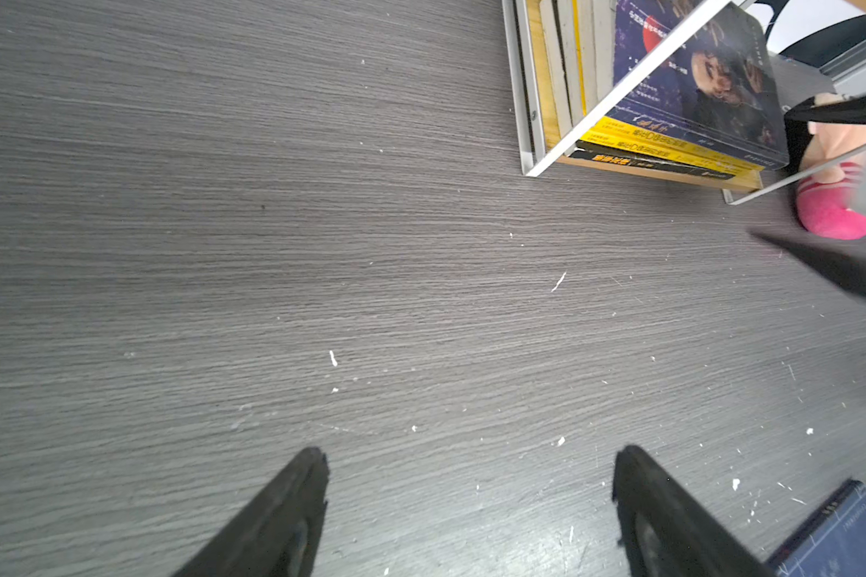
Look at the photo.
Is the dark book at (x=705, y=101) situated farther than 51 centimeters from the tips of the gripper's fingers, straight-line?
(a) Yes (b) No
(b)
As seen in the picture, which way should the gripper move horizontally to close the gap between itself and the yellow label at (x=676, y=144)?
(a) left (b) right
(b)
